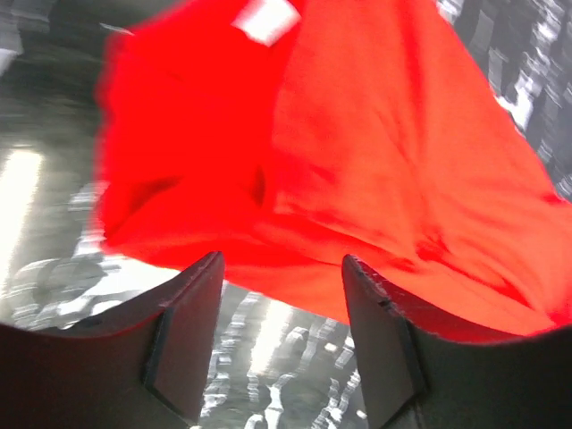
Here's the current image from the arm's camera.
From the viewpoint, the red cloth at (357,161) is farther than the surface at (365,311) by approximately 14 centimetres.
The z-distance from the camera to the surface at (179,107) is 19 centimetres.
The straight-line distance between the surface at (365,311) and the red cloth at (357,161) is 16 centimetres.
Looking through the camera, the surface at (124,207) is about 19 centimetres away.
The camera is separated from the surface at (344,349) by 30 centimetres.
